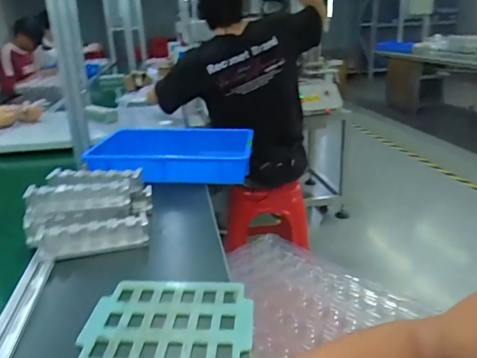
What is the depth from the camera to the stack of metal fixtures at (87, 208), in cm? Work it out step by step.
Edges: (24, 214), (150, 214)
Physical size parallel to the image plane ≈ 25.0 cm
Size in the image = 150 − 24 = 126 px
Focal length ≈ 410 px
Distance from the camera = focal length × physical size / size in the image = 410 × 25.0 / 126 = 81.3 cm
